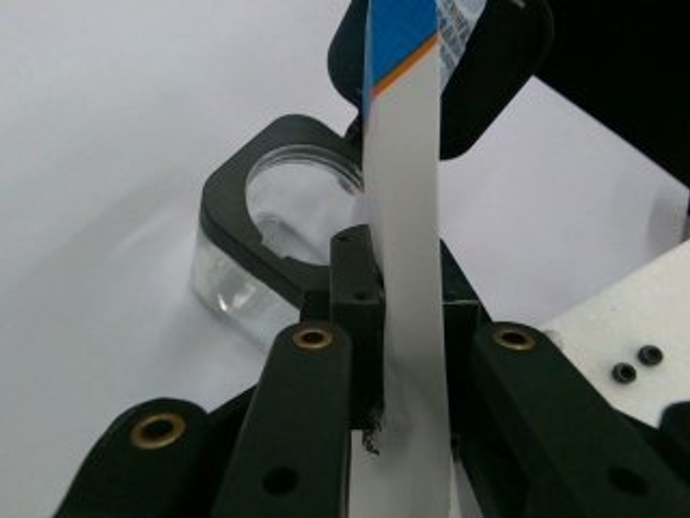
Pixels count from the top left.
1. Where along the depth axis is point (x=65, y=329), counting from the camera, in cm?
Its depth is about 21.0 centimeters.
2. Under 6 centimeters from the camera, point (x=412, y=180)?
no
3. What's farther from the viewpoint: point (x=186, y=227) or point (x=399, y=387)?
Point (x=186, y=227) lies farther out.
4. Distance between point (x=223, y=309) and point (x=412, y=180) please
[cm]
About 17.0 centimeters, straight-line.
5. How much extra depth does point (x=475, y=279) have over point (x=223, y=309), in cm?
By about 7.6 centimeters.
6. Range to point (x=425, y=216), in cm?
That's 8.0 centimeters.
